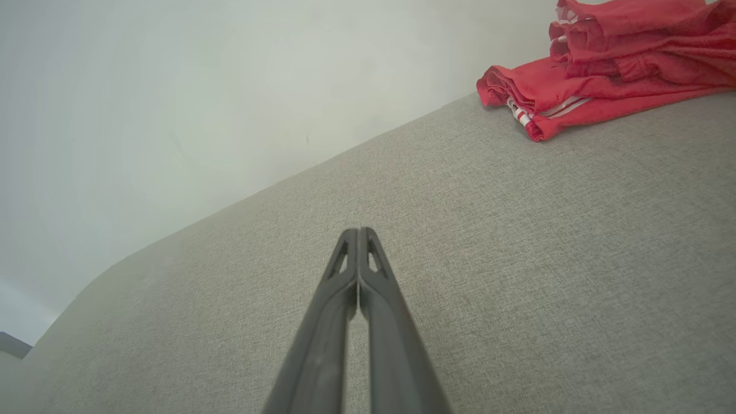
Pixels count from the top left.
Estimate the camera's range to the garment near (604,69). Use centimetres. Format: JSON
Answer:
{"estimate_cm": 25}
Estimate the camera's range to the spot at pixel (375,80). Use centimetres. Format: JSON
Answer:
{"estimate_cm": 56}
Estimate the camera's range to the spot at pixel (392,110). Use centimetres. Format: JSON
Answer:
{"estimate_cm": 59}
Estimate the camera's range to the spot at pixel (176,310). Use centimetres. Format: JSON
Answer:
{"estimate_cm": 29}
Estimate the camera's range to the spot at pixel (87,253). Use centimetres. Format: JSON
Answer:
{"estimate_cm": 76}
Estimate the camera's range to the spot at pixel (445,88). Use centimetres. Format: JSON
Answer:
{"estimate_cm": 57}
